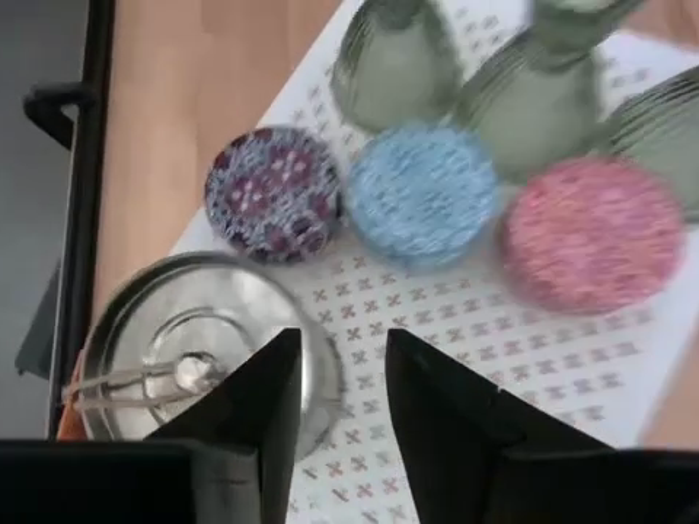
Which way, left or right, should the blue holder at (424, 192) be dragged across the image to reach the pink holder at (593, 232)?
right

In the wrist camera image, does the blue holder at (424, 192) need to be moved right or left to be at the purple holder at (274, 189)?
left

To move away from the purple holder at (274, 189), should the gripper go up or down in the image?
down

